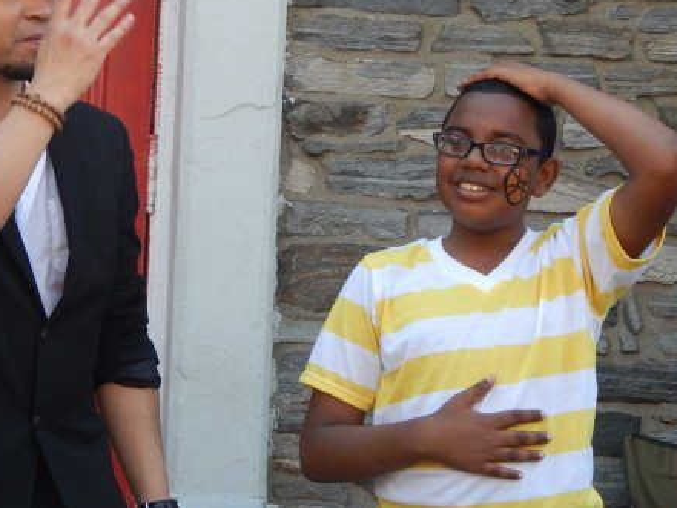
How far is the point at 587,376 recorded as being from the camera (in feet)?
8.93

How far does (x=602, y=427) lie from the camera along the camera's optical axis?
469 centimetres

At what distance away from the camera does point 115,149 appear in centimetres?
276

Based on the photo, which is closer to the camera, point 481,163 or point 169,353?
point 481,163

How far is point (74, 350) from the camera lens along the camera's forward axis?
8.33 ft

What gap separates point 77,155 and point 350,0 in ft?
6.51

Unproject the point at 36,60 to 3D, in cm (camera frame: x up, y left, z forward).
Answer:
(30, 47, 251)

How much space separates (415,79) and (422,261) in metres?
1.81

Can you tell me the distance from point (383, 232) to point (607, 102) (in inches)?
69.0

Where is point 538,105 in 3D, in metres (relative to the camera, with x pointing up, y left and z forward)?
(0.26, -0.35, 2.90)

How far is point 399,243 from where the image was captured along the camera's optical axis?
14.9 ft

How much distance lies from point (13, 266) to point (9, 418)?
0.23 m

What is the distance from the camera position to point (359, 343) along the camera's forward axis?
9.20 ft

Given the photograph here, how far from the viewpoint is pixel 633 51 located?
472cm

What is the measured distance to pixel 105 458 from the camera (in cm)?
262

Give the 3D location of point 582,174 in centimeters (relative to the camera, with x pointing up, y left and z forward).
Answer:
(23, -69, 468)

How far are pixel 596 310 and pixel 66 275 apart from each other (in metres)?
0.91

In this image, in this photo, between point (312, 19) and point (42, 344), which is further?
point (312, 19)

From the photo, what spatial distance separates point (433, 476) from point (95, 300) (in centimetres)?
61

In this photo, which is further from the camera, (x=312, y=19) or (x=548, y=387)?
(x=312, y=19)

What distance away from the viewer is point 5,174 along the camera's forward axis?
7.64ft
